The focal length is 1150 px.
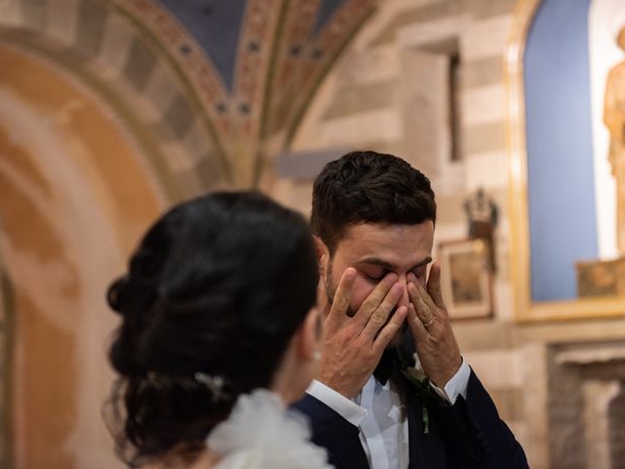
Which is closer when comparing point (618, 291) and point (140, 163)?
point (618, 291)

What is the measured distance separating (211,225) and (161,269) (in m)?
0.11

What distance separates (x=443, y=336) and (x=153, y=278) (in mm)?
1122

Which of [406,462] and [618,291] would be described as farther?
[618,291]

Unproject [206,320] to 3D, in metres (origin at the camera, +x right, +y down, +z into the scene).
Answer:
(-0.17, 0.14, 1.90)

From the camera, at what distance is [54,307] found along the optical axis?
38.0 feet

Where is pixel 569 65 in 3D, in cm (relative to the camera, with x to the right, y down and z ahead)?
(192, -127, 862)

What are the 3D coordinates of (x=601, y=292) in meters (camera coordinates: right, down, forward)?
(2.05, 0.41, 8.16)

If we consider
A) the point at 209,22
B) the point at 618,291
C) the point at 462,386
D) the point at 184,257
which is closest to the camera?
the point at 184,257

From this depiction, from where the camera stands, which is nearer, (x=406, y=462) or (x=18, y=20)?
(x=406, y=462)

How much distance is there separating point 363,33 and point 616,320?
331cm

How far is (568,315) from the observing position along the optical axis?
8250mm

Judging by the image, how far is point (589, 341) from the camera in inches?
324

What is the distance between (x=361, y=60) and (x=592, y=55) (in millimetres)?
2043

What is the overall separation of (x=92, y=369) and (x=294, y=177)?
307cm

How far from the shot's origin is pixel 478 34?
888 cm

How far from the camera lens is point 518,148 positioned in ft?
28.1

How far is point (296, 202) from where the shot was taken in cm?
995

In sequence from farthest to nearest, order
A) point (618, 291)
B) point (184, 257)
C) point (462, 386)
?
point (618, 291) → point (462, 386) → point (184, 257)

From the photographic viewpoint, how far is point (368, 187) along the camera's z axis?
299cm

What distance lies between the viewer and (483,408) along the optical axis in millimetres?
2866

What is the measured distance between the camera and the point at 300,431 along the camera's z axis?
202 centimetres

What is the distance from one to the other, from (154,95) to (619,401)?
4.74 m
